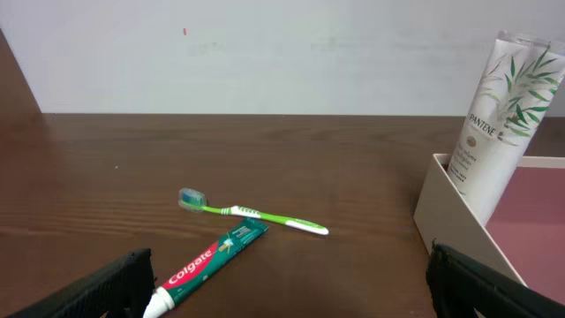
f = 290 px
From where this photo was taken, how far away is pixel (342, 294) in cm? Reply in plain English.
From the lens, pixel (342, 294) is about 27 cm away.
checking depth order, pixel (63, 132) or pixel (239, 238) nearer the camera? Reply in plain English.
Of pixel (63, 132) and pixel (239, 238), the camera is closer to pixel (239, 238).
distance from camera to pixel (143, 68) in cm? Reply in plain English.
From where the picture was taken, pixel (143, 68) is about 58 cm away.
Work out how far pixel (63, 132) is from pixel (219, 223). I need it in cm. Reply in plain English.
The estimated distance from pixel (219, 223) to pixel (63, 132) is 44 cm.
